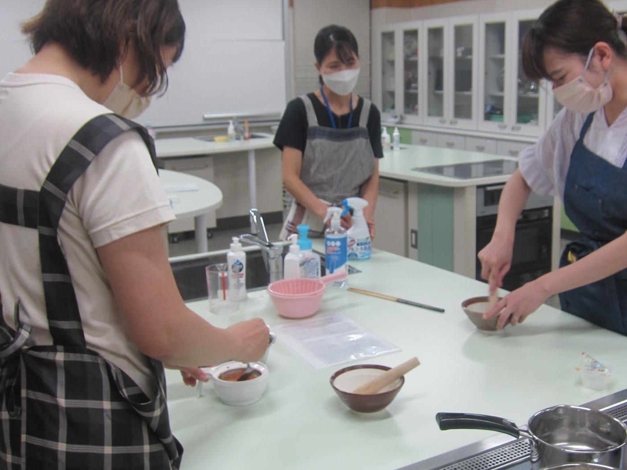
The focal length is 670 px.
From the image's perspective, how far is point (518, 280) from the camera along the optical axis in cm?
397

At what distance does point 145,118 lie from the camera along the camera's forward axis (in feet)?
21.8

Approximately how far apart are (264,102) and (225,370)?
6005mm

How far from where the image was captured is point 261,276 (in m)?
2.18

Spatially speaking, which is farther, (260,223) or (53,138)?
(260,223)

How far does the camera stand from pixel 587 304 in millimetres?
1731

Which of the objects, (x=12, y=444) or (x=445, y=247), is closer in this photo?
(x=12, y=444)

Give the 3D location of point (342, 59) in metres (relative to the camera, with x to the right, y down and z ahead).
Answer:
(0.11, -0.66, 2.49)

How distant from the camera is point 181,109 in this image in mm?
6717

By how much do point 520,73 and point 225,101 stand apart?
118 inches

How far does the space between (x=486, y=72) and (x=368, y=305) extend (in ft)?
15.2

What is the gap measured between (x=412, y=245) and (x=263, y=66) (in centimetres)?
369

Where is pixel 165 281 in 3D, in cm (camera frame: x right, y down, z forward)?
(-21, 7, 98)

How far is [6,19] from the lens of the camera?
19.7 ft

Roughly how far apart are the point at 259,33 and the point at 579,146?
5749 mm

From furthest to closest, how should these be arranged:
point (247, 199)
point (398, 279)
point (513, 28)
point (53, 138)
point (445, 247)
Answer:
1. point (247, 199)
2. point (513, 28)
3. point (445, 247)
4. point (398, 279)
5. point (53, 138)

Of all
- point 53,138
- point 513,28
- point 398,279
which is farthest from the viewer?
point 513,28

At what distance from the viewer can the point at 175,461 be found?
1.11m

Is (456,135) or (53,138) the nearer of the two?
(53,138)

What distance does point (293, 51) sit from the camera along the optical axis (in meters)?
7.17

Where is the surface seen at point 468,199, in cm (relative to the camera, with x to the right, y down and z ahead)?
(86, -20, 364)

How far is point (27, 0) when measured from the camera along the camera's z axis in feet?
19.8

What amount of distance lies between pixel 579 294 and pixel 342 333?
2.12 ft
